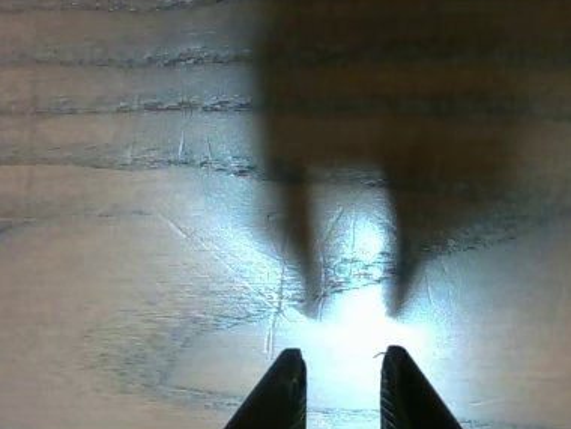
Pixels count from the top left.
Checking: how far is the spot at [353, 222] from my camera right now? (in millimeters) 94mm
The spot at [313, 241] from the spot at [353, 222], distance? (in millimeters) 9mm
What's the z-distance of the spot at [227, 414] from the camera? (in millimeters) 128mm
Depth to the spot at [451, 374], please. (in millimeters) 108mm
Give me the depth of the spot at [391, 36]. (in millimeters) 76mm
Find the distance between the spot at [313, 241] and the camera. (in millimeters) 97mm
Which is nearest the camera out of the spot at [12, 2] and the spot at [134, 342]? the spot at [12, 2]
